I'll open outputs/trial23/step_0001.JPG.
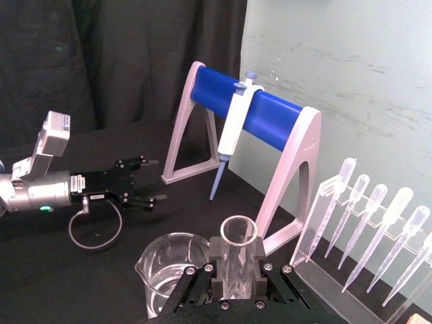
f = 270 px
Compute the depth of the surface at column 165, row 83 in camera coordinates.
0.878 meters

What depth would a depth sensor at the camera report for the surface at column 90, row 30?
0.690 meters

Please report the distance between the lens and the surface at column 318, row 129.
0.382 meters

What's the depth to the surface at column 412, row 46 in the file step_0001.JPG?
0.570 meters

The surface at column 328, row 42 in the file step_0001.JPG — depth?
0.704 meters

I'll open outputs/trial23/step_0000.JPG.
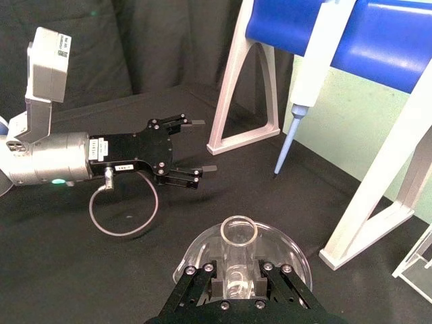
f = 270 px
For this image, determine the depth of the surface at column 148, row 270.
0.321 meters

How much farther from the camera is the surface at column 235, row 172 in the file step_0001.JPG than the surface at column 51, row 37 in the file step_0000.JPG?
0.967 meters

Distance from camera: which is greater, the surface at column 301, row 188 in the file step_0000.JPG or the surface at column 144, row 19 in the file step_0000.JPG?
The surface at column 144, row 19 in the file step_0000.JPG

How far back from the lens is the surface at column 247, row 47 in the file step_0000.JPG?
0.424 meters

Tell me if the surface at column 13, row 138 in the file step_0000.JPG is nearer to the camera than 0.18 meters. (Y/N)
N

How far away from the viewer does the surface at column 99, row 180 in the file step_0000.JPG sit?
0.449 meters

